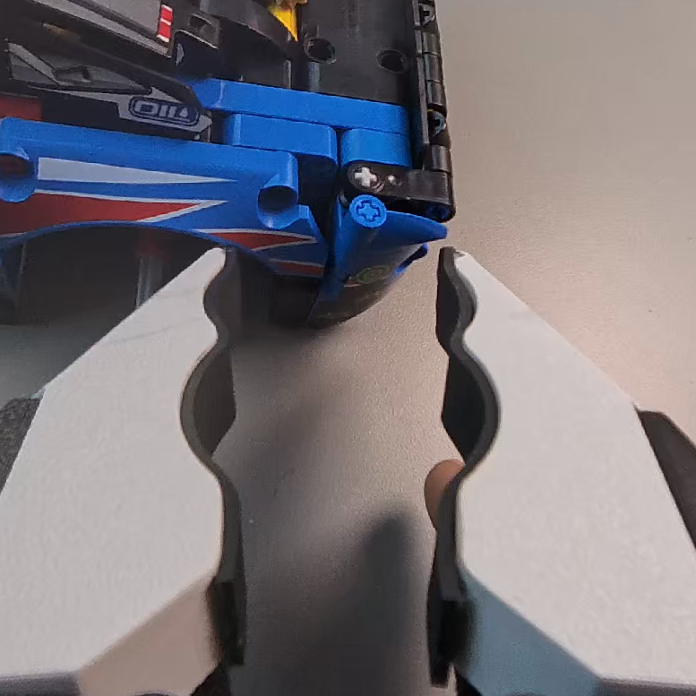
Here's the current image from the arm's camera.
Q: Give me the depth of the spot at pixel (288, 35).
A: 15 centimetres.
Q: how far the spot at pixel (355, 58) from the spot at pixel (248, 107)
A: 3 centimetres.
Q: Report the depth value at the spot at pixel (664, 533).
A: 8 centimetres.
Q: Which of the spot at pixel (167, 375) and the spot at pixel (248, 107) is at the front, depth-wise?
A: The spot at pixel (167, 375).
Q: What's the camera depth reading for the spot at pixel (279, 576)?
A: 15 centimetres.
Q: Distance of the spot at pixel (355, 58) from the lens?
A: 15 centimetres.
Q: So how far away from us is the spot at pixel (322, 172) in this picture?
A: 14 centimetres.
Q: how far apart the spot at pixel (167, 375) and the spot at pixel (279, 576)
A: 7 centimetres.
